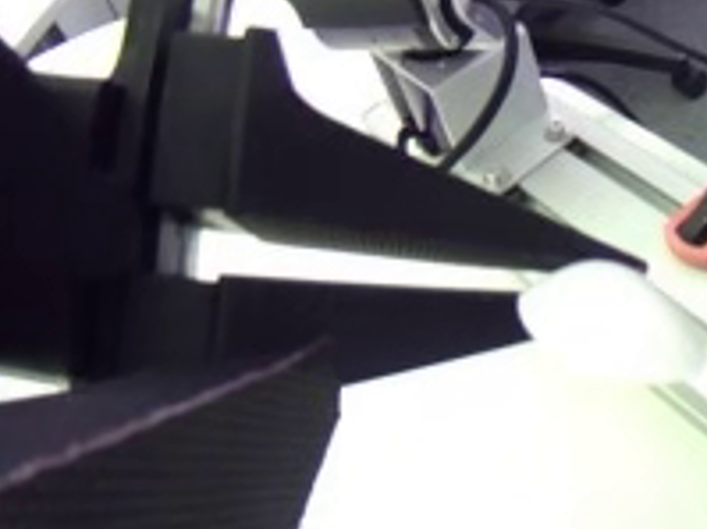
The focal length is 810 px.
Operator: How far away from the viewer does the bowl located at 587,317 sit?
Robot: About 125 mm.
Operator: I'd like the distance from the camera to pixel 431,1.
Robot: About 329 mm.
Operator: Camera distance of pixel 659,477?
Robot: About 306 mm.
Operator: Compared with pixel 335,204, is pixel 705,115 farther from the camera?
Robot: Yes.
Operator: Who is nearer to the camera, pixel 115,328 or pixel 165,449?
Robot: Pixel 165,449.
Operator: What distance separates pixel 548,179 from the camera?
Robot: About 376 mm.
